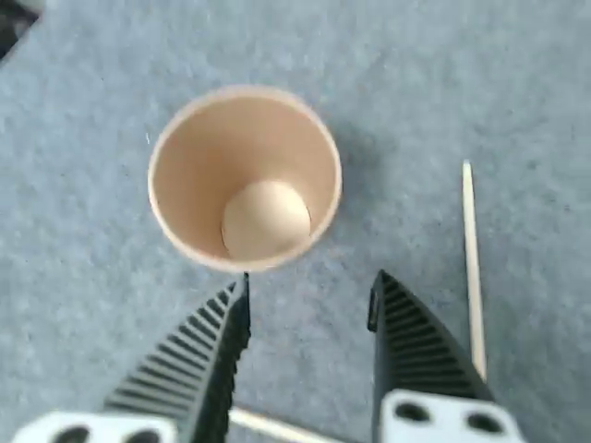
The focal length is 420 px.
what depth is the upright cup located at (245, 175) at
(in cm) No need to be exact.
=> 25 centimeters
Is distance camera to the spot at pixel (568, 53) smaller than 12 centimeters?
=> no
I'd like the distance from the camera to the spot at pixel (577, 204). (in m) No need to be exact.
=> 0.25 meters
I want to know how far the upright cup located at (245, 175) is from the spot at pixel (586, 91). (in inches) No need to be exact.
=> 9 inches
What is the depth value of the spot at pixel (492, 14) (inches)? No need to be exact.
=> 11 inches
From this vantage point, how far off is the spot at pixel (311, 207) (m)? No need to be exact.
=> 0.25 meters
